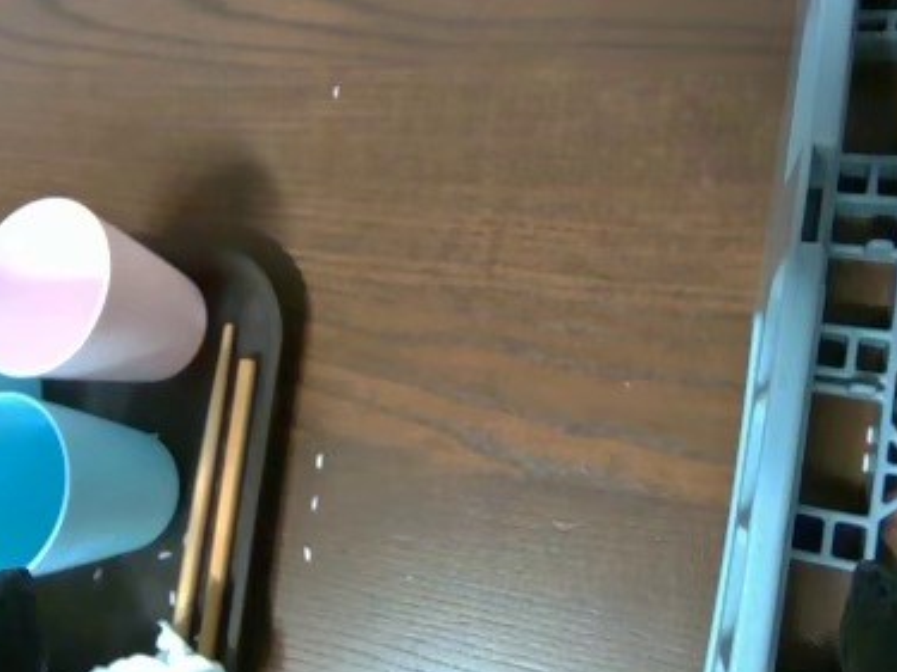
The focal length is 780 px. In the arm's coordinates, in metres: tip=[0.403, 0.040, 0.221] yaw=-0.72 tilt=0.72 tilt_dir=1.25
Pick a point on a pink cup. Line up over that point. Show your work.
Pink cup: pixel (60, 336)
Going straight down, the gripper lands at: (641, 562)
Offset right in the image ≈ -0.234 m
Offset up in the image ≈ 0.094 m
Image right, in the arm's axes = (cos(yaw), sin(yaw)) = (cos(-0.72), sin(-0.72)) = (0.752, -0.659)
Image up, in the arm's axes = (-sin(yaw), cos(yaw)) = (0.659, 0.752)
Move = offset right × image right + offset up × image up = -0.234 × (0.752, -0.659) + 0.094 × (0.659, 0.752) = (-0.114, 0.225) m
Target = tip + move = (0.403, 0.040) + (-0.114, 0.225) = (0.289, 0.265) m
Length of the move = √((-0.114)² + 0.225²) = 0.252 m
Already lined up (within 0.02 m)? 0.252 ≥ 0.02, so no
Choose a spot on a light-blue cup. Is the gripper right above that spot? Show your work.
Light-blue cup: pixel (99, 484)
Going straight down, the gripper lands at: (641, 562)
Offset right in the image ≈ -0.210 m
Offset up in the image ≈ 0.030 m
Image right, in the arm's axes = (cos(yaw), sin(yaw)) = (cos(-0.72), sin(-0.72)) = (0.752, -0.659)
Image up, in the arm's axes = (-sin(yaw), cos(yaw)) = (0.659, 0.752)
Move = offset right × image right + offset up × image up = -0.210 × (0.752, -0.659) + 0.030 × (0.659, 0.752) = (-0.138, 0.161) m
Target = tip + move = (0.403, 0.040) + (-0.138, 0.161) = (0.265, 0.201) m
Length of the move = √((-0.138)² + 0.161²) = 0.212 m
Lined up (within 0.02 m)? 0.212 ≥ 0.02, so no
